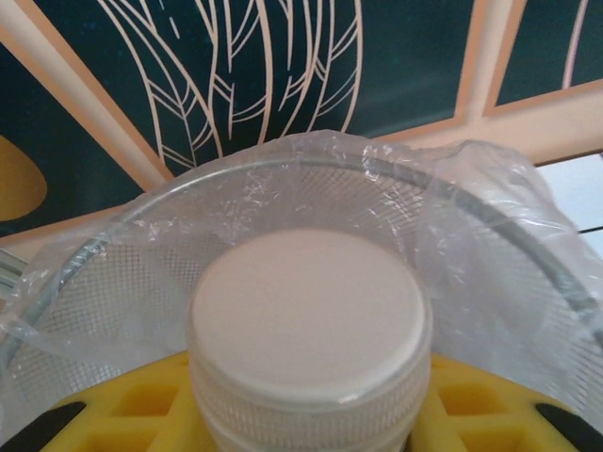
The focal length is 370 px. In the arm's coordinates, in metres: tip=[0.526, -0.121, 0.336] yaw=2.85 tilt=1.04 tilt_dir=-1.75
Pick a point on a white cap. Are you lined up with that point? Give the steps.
White cap: pixel (311, 331)
Going straight down, the gripper lands at: (305, 363)
Gap right in the picture: about 0.007 m
Gap up in the picture: about -0.003 m
Picture right, in the arm's axes = (cos(yaw), sin(yaw)) = (cos(2.85), sin(2.85)) = (-0.958, 0.287)
Picture up, in the arm's axes = (-sin(yaw), cos(yaw)) = (-0.287, -0.958)
Move = gap right * picture right + gap up * picture up = 0.007 * (-0.958, 0.287) + (-0.003) * (-0.287, -0.958) = (-0.006, 0.005) m
Goal = tip + move = (0.526, -0.121) + (-0.006, 0.005) = (0.520, -0.116) m
Distance to move = sqrt((-0.006)^2 + 0.005^2) = 0.008 m
Lined up (within 0.02 m)? 0.008 < 0.02, so yes
